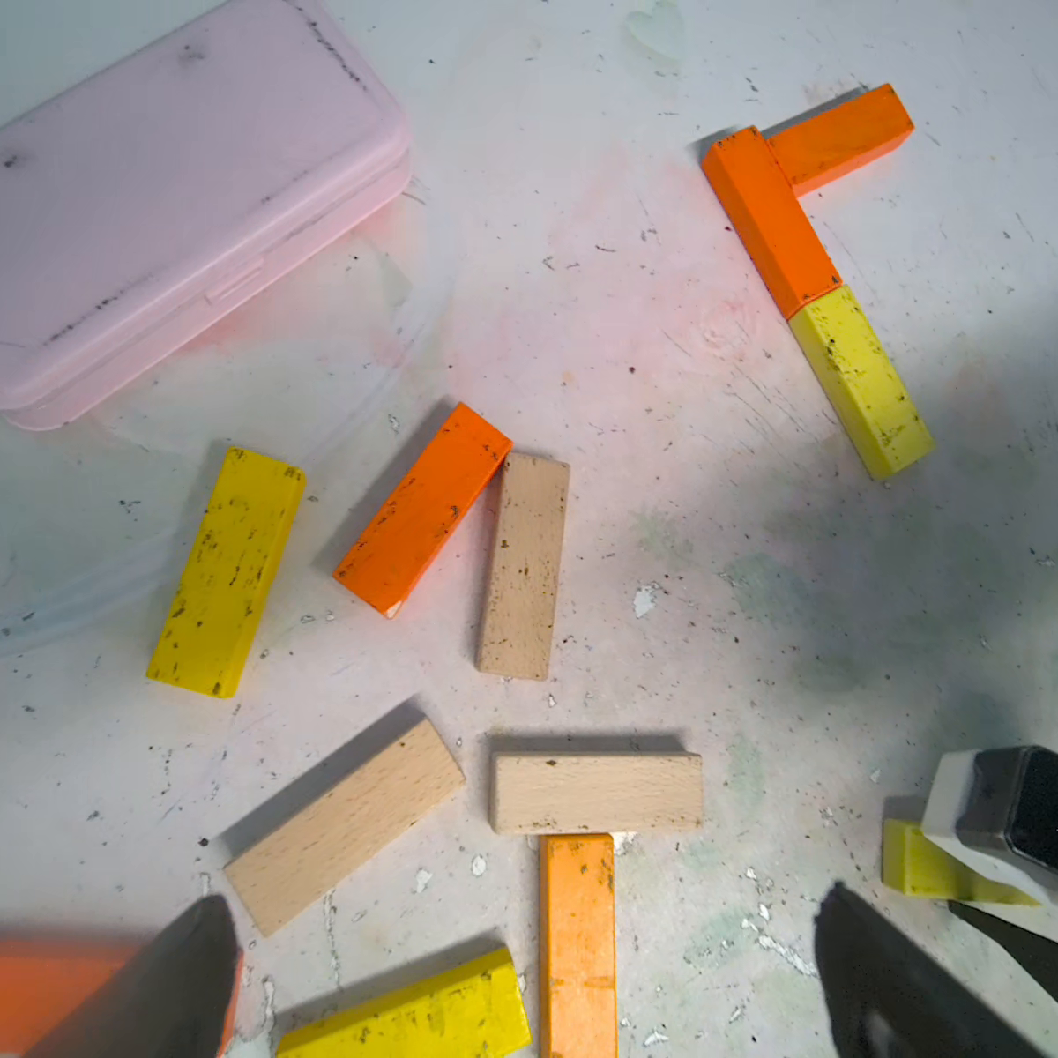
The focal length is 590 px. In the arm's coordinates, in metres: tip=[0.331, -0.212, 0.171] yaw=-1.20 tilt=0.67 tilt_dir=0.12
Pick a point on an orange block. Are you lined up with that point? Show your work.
Orange block: pixel (451, 472)
Going straight down, the gripper lands at: (454, 768)
Offset right in the image ≈ -0.004 m
Offset up in the image ≈ 0.112 m
Image right, in the arm's axes = (cos(yaw), sin(yaw)) = (cos(-1.20), sin(-1.20)) = (0.362, -0.932)
Image up, in the arm's axes = (-sin(yaw), cos(yaw)) = (0.932, 0.362)
Move = offset right · image right + offset up · image up = -0.004 · (0.362, -0.932) + 0.112 · (0.932, 0.362) = (0.103, 0.044) m
Target = tip + move = (0.331, -0.212) + (0.103, 0.044) = (0.434, -0.168) m
Length of the move = √(0.103² + 0.044²) = 0.112 m
Lined up (within 0.02 m)? 0.112 ≥ 0.02, so no
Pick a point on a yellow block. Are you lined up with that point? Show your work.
Yellow block: pixel (834, 332)
Going straight down, the gripper lands at: (454, 768)
Offset right in the image ≈ 0.181 m
Offset up in the image ≈ 0.188 m
Image right, in the arm's axes = (cos(yaw), sin(yaw)) = (cos(-1.20), sin(-1.20)) = (0.362, -0.932)
Image up, in the arm's axes = (-sin(yaw), cos(yaw)) = (0.932, 0.362)
Move = offset right · image right + offset up · image up = 0.181 · (0.362, -0.932) + 0.188 · (0.932, 0.362) = (0.241, -0.101) m
Target = tip + move = (0.331, -0.212) + (0.241, -0.101) = (0.572, -0.313) m
Length of the move = √(0.241² + (-0.101)²) = 0.261 m
Lined up (within 0.02 m)? 0.261 ≥ 0.02, so no
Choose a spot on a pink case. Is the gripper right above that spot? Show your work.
Pink case: pixel (70, 248)
Going straight down, the gripper lands at: (454, 768)
Offset right in the image ≈ -0.146 m
Offset up in the image ≈ 0.179 m
Image right, in the arm's axes = (cos(yaw), sin(yaw)) = (cos(-1.20), sin(-1.20)) = (0.362, -0.932)
Image up, in the arm's axes = (-sin(yaw), cos(yaw)) = (0.932, 0.362)
Move = offset right · image right + offset up · image up = -0.146 · (0.362, -0.932) + 0.179 · (0.932, 0.362) = (0.114, 0.201) m
Target = tip + move = (0.331, -0.212) + (0.114, 0.201) = (0.445, -0.011) m
Length of the move = √(0.114² + 0.201²) = 0.231 m
Lined up (within 0.02 m)? 0.231 ≥ 0.02, so no
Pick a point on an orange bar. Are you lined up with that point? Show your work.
Orange bar: pixel (822, 148)
Going straight down, the gripper lands at: (454, 768)
Offset right in the image ≈ 0.181 m
Offset up in the image ≈ 0.283 m
Image right, in the arm's axes = (cos(yaw), sin(yaw)) = (cos(-1.20), sin(-1.20)) = (0.362, -0.932)
Image up, in the arm's axes = (-sin(yaw), cos(yaw)) = (0.932, 0.362)
Move = offset right · image right + offset up · image up = 0.181 · (0.362, -0.932) + 0.283 · (0.932, 0.362) = (0.329, -0.066) m
Target = tip + move = (0.331, -0.212) + (0.329, -0.066) = (0.660, -0.278) m
Length of the move = √(0.329² + (-0.066)²) = 0.336 m
Lined up (within 0.02 m)? 0.336 ≥ 0.02, so no
